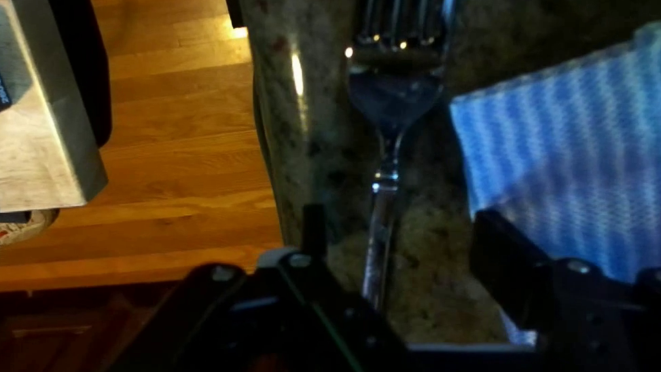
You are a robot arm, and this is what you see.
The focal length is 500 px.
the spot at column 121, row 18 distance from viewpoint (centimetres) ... 106.6
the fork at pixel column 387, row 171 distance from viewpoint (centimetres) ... 15.7
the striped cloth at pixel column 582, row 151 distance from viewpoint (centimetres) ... 14.4
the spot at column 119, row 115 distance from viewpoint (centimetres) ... 116.9
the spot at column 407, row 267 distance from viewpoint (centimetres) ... 18.0
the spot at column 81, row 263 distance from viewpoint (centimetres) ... 137.9
